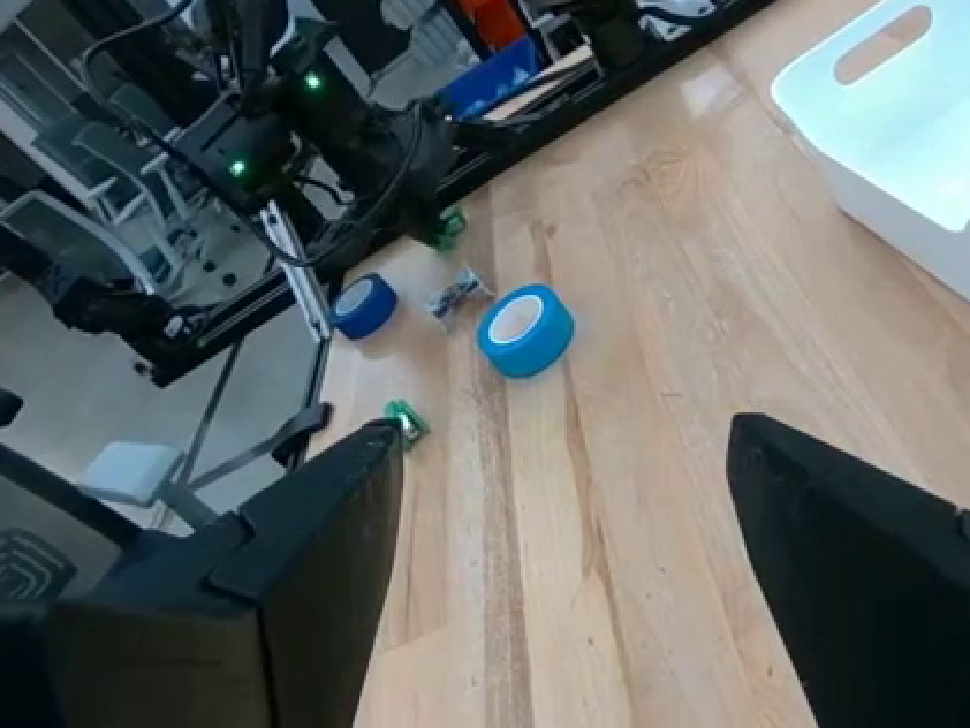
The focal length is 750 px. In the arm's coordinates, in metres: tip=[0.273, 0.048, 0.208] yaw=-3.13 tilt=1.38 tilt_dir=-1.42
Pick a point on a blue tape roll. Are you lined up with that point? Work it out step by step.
Blue tape roll: pixel (526, 328)
Going straight down, the gripper lands: below the picture
Gap right in the picture ≈ -0.105 m
Gap up in the picture ≈ 0.311 m
Picture right, in the arm's axes = (cos(yaw), sin(yaw)) = (cos(-3.13), sin(-3.13)) = (-1.000, -0.012)
Picture up, in the arm's axes = (-sin(yaw), cos(yaw)) = (0.012, -1.000)
Move = gap right × picture right + gap up × picture up = -0.105 × (-1.000, -0.012) + 0.311 × (0.012, -1.000) = (0.109, -0.310) m
New position = tip + move = (0.273, 0.048) + (0.109, -0.310) = (0.382, -0.262) m
Distance to move = √(0.109² + (-0.310)²) = 0.329 m
Lined up (within 0.02 m)? 0.329 ≥ 0.02, so no
